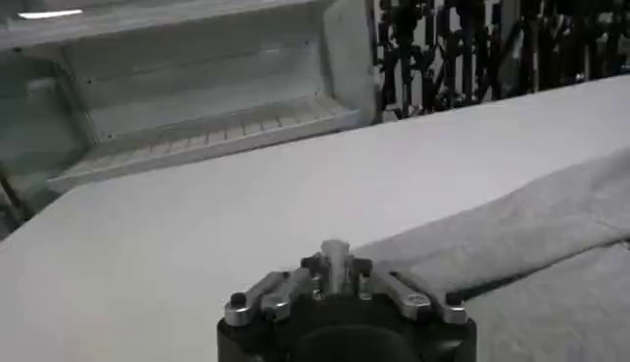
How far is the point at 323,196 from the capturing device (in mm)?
419

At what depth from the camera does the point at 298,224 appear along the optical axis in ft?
1.203

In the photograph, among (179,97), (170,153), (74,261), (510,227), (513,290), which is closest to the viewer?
(513,290)

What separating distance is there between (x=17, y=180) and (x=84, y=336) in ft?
2.622

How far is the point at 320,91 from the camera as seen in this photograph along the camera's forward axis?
52.63 inches

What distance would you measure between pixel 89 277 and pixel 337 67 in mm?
1051

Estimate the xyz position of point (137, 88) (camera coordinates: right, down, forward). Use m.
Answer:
(-0.649, -0.354, 1.174)

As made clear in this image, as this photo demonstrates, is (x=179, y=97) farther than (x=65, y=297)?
Yes

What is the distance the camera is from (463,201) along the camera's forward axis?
0.355 metres

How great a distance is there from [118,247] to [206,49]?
39.35 inches

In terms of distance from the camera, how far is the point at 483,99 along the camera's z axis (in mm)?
1344

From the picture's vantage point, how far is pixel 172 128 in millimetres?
1191

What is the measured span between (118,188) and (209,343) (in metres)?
0.436

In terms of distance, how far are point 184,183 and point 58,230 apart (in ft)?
0.586

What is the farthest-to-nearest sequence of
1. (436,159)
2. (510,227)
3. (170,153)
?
(170,153) → (436,159) → (510,227)

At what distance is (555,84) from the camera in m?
1.232

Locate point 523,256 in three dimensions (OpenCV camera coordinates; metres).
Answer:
(0.170, 0.058, 0.265)

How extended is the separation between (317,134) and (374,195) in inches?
27.68

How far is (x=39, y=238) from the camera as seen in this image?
17.08 inches

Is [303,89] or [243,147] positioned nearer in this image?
[243,147]

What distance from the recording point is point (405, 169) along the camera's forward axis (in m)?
0.452

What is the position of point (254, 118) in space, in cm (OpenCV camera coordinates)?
(-21.7, -23.6, 115.1)

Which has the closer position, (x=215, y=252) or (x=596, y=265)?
(x=596, y=265)
